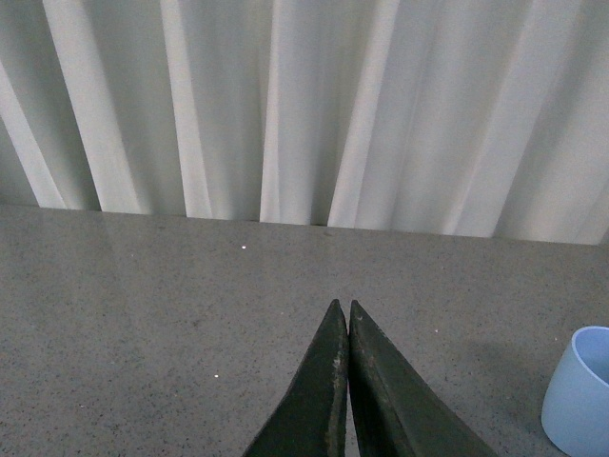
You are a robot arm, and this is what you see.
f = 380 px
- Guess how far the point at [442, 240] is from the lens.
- 25.1 inches
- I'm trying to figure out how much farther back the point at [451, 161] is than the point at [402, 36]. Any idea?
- 4.5 inches
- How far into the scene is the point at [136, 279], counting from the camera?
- 20.8 inches
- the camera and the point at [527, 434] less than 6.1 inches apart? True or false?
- False
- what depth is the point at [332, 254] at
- 23.4 inches
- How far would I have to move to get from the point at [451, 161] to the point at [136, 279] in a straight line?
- 19.7 inches
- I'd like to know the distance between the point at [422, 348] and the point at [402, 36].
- 15.1 inches
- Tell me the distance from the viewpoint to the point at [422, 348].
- 17.2 inches
